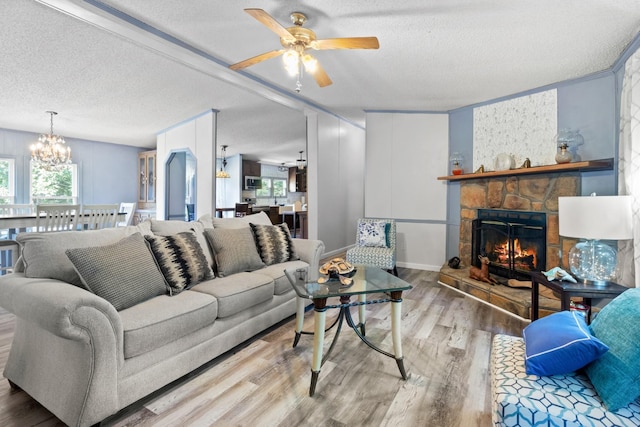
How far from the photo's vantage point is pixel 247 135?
6500 mm

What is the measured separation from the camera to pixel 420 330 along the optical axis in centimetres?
276

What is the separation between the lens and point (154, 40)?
2867 millimetres

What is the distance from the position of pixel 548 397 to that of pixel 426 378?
0.93 m

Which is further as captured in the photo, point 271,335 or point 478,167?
point 478,167

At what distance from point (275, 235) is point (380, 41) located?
208 cm

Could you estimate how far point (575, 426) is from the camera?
3.52ft

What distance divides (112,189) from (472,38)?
774cm

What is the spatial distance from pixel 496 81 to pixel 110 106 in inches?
206

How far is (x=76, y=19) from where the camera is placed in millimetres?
2514

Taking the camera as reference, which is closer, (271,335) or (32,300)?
(32,300)

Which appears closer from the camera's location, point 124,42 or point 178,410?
point 178,410

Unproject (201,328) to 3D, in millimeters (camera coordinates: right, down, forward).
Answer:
(-754, 731, 2033)

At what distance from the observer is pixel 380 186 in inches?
213

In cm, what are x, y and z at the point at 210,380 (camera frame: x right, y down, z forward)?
(-68, 103, 198)

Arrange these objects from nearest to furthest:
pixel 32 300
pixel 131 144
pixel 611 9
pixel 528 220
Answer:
pixel 32 300, pixel 611 9, pixel 528 220, pixel 131 144

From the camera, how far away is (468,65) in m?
3.40

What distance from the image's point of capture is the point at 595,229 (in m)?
2.39

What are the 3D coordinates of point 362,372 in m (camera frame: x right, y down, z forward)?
(0.28, 1.04, 2.09)

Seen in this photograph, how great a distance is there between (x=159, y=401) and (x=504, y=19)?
11.7 feet

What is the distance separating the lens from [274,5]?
2.42 metres

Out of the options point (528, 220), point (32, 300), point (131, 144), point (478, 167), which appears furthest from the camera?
point (131, 144)

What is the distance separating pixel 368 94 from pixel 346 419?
3.98 m
